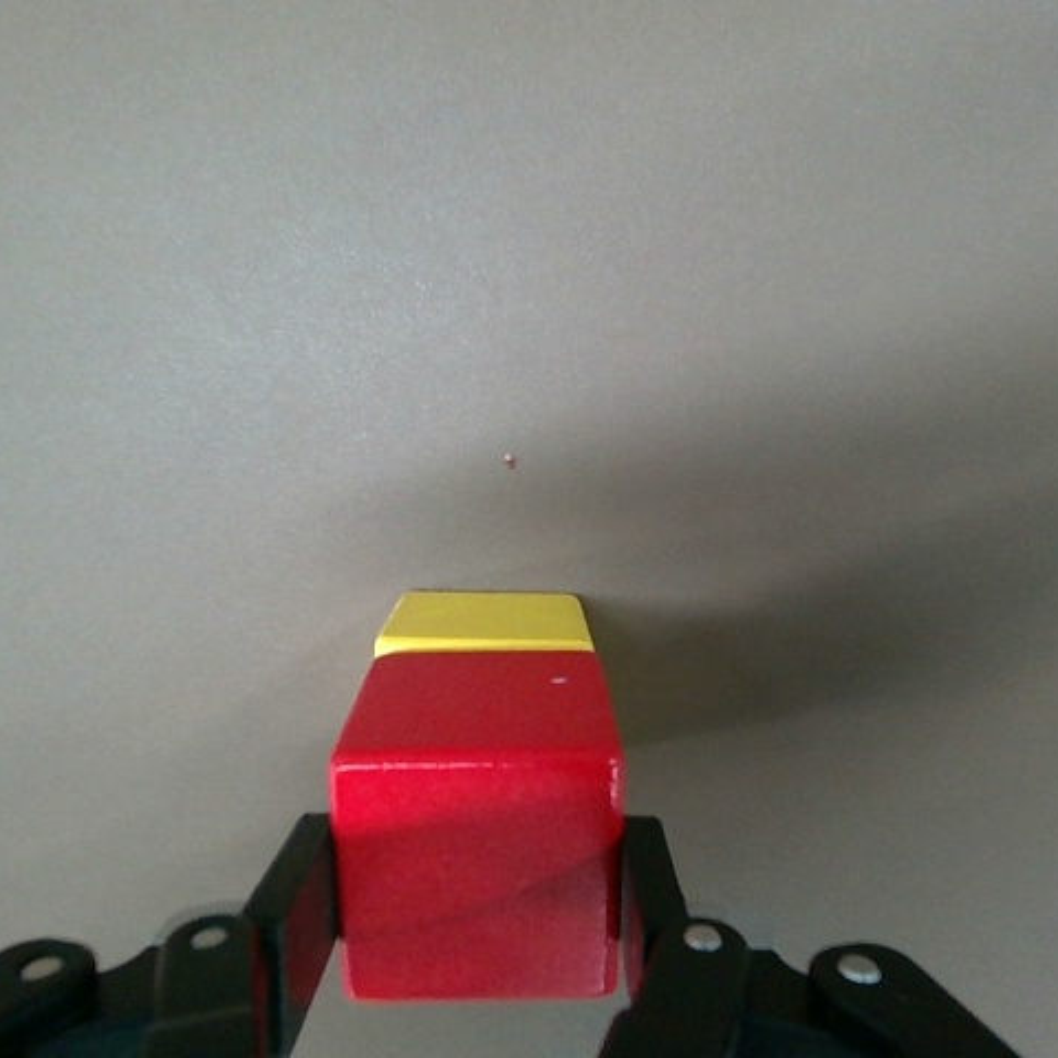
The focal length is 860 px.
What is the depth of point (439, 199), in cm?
21.9
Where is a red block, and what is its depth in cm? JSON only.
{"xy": [477, 761], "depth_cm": 14.7}
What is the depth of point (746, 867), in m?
0.253
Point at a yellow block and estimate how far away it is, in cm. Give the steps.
Location: (428, 618)
Edges: (385, 624), (581, 617)
Size in pixels = sqrt((581 - 385)^2 + (624 - 617)^2) = 196 px
Real size ≈ 4.9 cm
Distance from the camera = focal length * real size / size in pixels = 860 * 4.9 / 196 = 21.5 cm
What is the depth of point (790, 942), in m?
0.258
